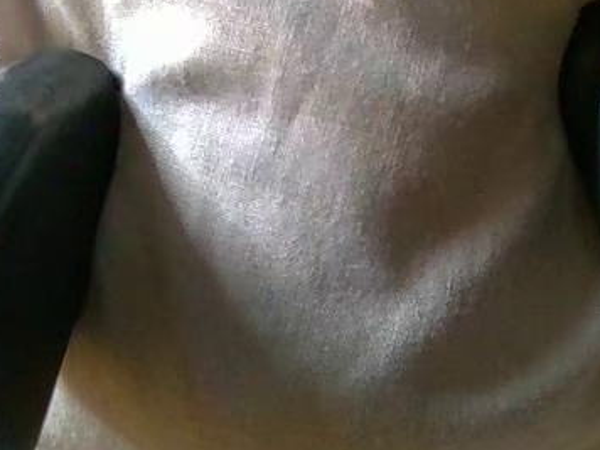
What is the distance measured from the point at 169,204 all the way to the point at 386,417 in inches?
1.50

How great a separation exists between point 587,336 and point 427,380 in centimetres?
2.3

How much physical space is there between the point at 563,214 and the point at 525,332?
0.016m

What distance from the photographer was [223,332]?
85 mm

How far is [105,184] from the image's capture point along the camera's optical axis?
0.086m

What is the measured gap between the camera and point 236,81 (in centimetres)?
8.0

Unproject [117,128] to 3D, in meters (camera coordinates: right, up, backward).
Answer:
(-0.024, 0.012, -0.087)

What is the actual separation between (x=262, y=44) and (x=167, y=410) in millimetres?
48

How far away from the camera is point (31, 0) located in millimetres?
91

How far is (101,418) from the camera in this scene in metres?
0.091

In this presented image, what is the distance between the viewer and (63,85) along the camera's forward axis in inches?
3.07

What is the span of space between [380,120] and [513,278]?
27mm

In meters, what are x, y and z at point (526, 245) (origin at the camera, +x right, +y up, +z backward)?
(0.029, -0.003, -0.084)

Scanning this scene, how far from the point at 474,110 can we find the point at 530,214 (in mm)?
16

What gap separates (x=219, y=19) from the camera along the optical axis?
0.262 ft

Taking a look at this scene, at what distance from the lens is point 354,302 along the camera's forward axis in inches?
3.17

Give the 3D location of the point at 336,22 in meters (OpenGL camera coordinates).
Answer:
(0.004, 0.024, -0.076)

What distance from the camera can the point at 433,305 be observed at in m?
0.081
